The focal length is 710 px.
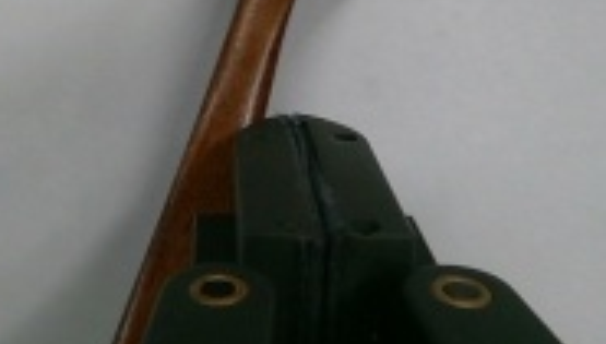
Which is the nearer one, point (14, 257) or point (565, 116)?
point (14, 257)

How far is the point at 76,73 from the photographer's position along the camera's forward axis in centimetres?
11.8

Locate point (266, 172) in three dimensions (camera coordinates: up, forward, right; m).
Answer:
(0.000, 0.087, -0.005)

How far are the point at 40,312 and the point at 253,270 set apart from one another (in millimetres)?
46

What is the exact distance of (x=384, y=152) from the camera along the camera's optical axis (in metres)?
0.123

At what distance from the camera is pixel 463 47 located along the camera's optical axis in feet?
0.434

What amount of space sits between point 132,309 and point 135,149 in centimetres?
2.8

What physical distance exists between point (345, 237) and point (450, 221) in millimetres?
49

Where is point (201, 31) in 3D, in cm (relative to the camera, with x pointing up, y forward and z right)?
(2.5, 12.5, -1.8)

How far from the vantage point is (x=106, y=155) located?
0.115m

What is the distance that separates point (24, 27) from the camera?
4.71 inches

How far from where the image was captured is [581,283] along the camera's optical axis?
12.2cm

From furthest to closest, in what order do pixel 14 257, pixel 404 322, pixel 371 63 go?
pixel 371 63 → pixel 14 257 → pixel 404 322

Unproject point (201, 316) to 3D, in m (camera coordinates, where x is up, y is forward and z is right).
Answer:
(-0.013, 0.065, -0.009)

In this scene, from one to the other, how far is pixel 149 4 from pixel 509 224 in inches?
2.87

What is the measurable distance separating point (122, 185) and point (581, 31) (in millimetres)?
89

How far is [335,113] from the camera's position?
4.88 inches

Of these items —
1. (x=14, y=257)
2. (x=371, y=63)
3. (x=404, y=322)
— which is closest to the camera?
(x=404, y=322)

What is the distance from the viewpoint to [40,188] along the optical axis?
0.366 ft

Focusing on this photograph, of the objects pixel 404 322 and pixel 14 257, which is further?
pixel 14 257

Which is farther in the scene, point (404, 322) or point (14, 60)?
point (14, 60)

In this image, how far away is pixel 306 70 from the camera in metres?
0.126
